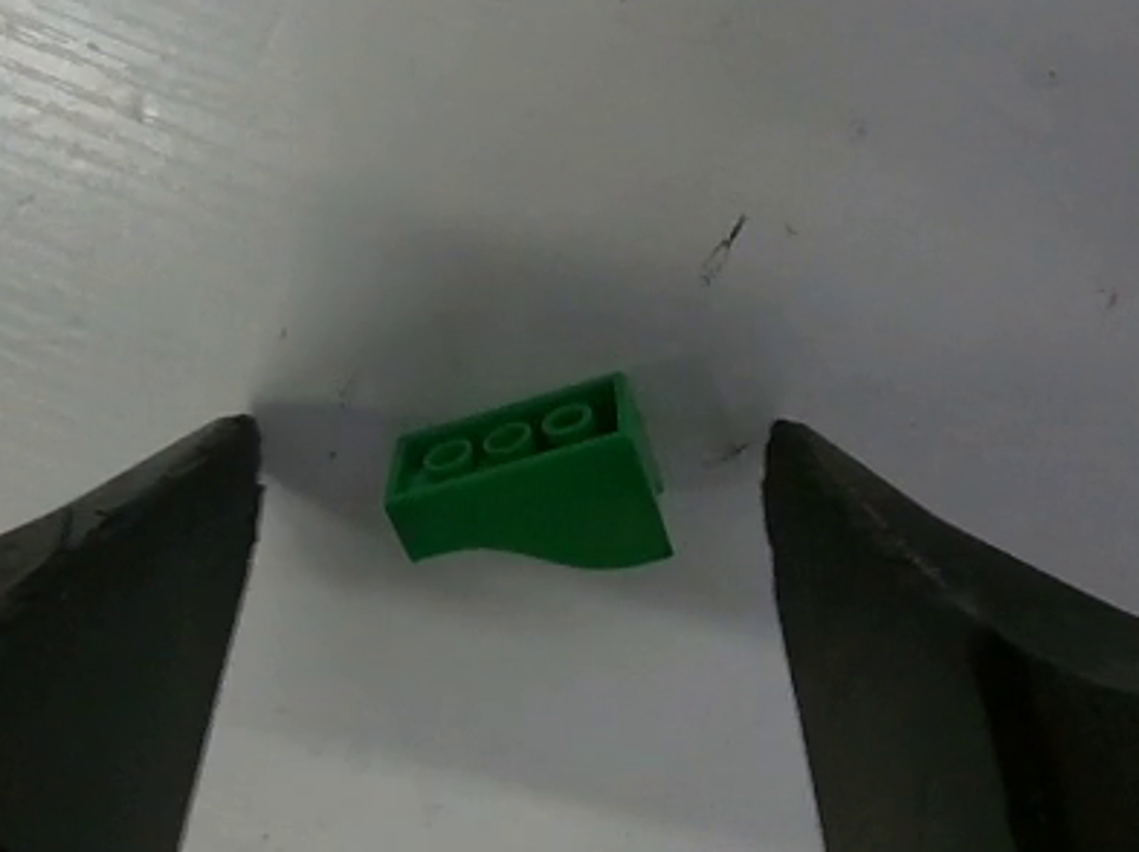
Q1. Let me know the length of the sloped green brick. Answer 'can't see it' if you can't see it.
A1. From one end to the other, the sloped green brick is roughly 3.3 cm.

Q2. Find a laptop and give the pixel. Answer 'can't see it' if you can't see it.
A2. can't see it

